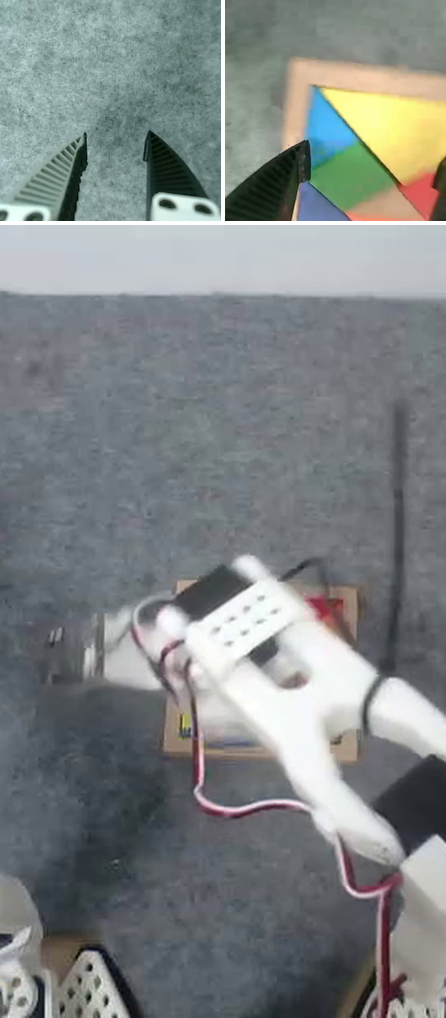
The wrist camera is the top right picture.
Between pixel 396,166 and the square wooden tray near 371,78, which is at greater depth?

pixel 396,166

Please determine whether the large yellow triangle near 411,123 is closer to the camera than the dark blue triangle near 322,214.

Yes

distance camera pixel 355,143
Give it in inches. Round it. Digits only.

5

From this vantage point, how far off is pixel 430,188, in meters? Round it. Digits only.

0.15

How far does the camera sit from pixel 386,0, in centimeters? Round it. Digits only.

11

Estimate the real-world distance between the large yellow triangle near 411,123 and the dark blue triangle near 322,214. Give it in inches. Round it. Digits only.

3

